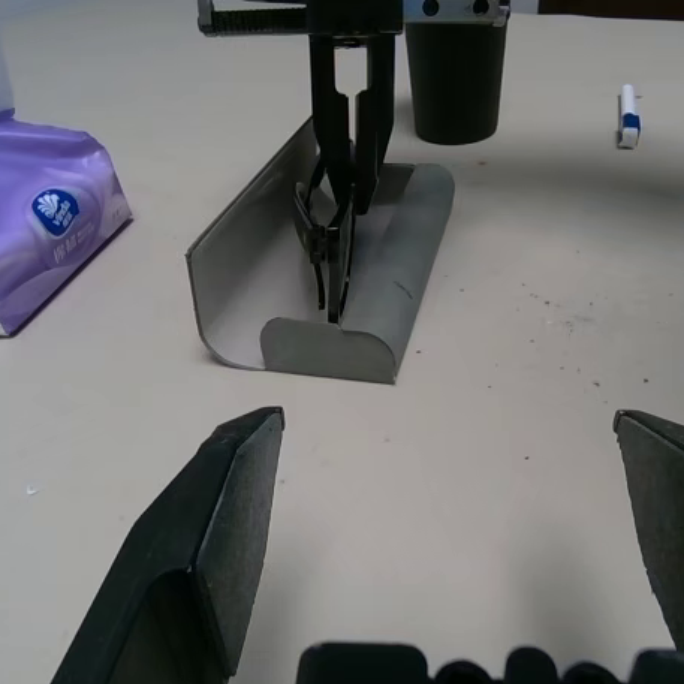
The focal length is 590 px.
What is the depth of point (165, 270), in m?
0.308
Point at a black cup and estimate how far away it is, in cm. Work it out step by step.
Location: (455, 83)
Opposite edges: (412, 84), (500, 84)
Size in the image = 500 - 412 = 88 px
Physical size ≈ 5.8 cm
Distance = focal length · physical size / size in the image = 590 · 5.8 / 88 = 38.9 cm
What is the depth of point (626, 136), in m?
0.375
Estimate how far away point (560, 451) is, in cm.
19.7
